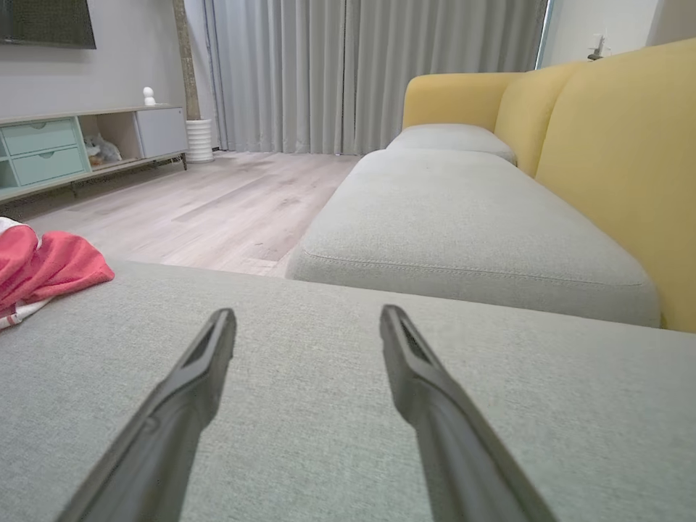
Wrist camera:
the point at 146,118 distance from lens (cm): 245.2
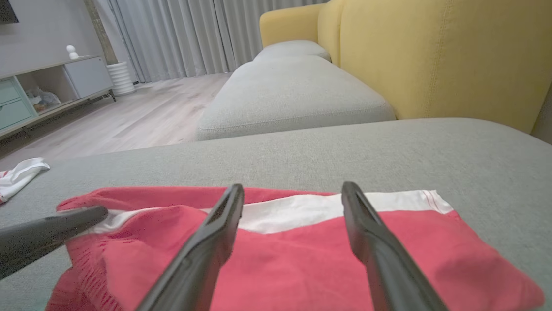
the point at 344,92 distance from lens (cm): 70.8
